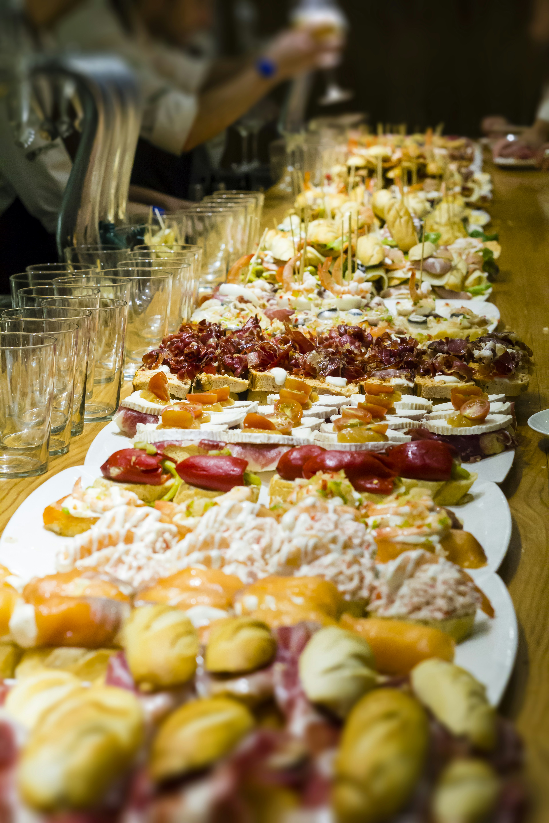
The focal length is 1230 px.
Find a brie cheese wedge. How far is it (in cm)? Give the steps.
Location: (471, 430)
Edge pixels: (425, 428), (512, 421)
Span in the image = √((512 - 425)² + (428 - 421)²) = 87 px
Real span ≈ 6.0 cm
Distance from the camera = focal length × real span / span in the image = 1230 × 6.0 / 87 = 84.8 cm
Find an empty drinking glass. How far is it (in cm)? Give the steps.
Location: (109, 360)
Edge pixels: (100, 419), (115, 300)
Span in the image = √((115 - 100)² + (419 - 300)²) = 120 px
Real span ≈ 8.9 cm
Distance from the camera = focal length × real span / span in the image = 1230 × 8.9 / 120 = 91.2 cm
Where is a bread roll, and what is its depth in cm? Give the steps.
Location: (81, 748)
Edge pixels: (28, 802), (132, 694)
Span in the image = √((132 - 28)² + (802 - 694)²) = 150 px
Real span ≈ 6.2 cm
Distance from the camera = focal length × real span / span in the image = 1230 × 6.2 / 150 = 50.8 cm
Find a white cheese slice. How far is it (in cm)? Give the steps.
Location: (359, 446)
Edge pixels: (313, 441), (409, 441)
Span in the image = 409 - 313 = 96 px
Real span ≈ 6.4 cm
Distance from the camera = focal length × real span / span in the image = 1230 × 6.4 / 96 = 82.0 cm
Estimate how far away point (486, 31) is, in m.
0.596
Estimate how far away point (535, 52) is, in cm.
59.4
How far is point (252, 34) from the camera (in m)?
0.552
